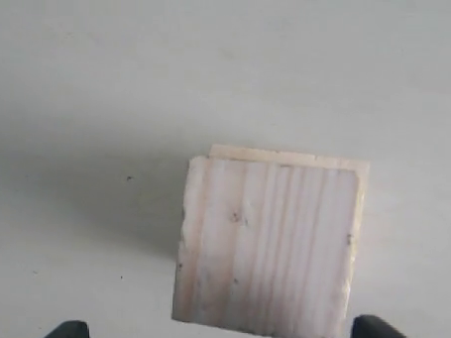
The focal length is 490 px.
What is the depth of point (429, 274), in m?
0.308
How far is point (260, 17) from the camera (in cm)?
32.2
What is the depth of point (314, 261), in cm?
13.4
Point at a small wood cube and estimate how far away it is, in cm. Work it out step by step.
Pixel: (270, 232)
Endpoints: (182, 230), (354, 255)
Apparent size = √((354 - 182)² + (255 - 230)²) = 174 px
Physical size ≈ 4.8 cm
Distance from the camera = focal length · physical size / apparent size = 490 · 4.8 / 174 = 13.5 cm
